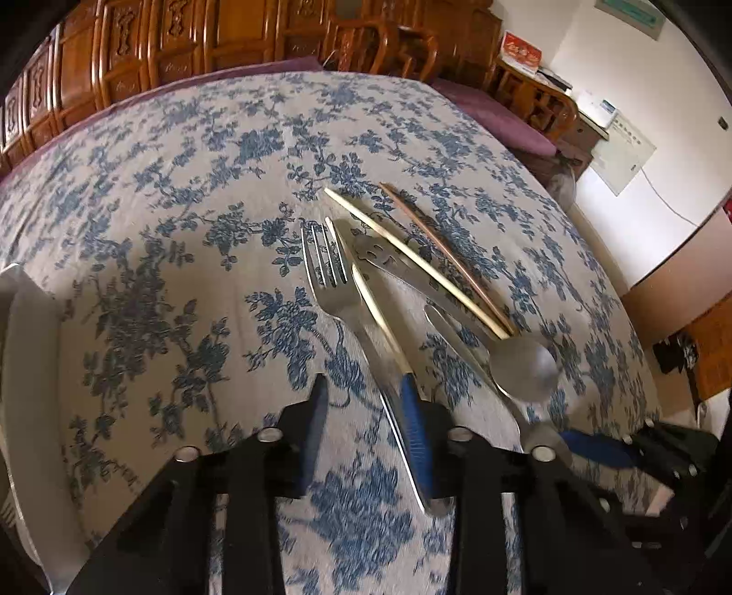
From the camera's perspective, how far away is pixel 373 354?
15.2cm

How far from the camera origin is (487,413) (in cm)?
14.8

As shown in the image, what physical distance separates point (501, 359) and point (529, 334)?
0.133 ft

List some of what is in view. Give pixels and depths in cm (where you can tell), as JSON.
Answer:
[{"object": "cream chopstick", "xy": [379, 315], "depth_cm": 16.0}, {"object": "fork", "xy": [338, 293], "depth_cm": 16.6}, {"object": "steel tray", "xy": [27, 347]}, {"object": "large spoon", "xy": [522, 366], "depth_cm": 16.0}, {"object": "brown chopstick", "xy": [449, 256], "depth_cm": 19.5}]

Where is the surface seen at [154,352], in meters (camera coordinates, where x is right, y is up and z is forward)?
(-0.119, -0.023, 0.125)

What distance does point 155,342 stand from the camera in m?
0.127

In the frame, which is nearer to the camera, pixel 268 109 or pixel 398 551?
pixel 398 551

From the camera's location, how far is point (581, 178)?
114.4 cm

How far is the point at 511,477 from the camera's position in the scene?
6.2 centimetres

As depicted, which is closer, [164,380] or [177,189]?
[164,380]

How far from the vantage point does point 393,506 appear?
11.6 cm

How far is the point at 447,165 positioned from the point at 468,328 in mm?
194

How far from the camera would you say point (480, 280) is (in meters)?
0.195

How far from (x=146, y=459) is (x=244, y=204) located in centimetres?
18.1

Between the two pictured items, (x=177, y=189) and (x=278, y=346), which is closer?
(x=278, y=346)

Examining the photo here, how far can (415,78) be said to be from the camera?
53.2 cm

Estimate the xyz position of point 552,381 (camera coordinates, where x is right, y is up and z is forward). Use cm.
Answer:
(12.7, -4.8, 15.6)

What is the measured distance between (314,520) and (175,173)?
11.13 inches
